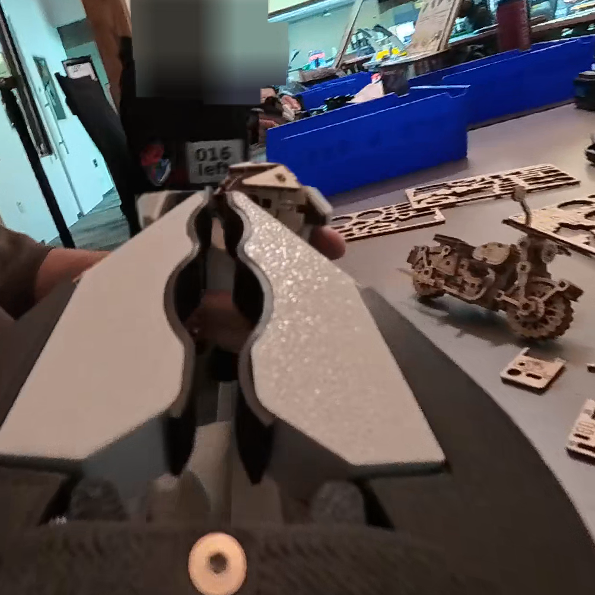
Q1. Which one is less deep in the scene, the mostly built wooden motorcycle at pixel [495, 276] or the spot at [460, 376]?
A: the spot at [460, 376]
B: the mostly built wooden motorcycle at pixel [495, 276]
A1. A

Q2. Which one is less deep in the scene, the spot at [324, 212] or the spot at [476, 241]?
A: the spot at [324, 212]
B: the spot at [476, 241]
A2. A

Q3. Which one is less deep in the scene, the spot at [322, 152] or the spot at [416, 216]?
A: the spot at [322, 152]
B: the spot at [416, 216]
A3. B

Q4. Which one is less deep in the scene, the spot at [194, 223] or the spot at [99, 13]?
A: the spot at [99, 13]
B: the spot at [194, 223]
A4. B

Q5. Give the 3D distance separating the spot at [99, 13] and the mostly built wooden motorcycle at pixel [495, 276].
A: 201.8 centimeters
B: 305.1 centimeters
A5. A

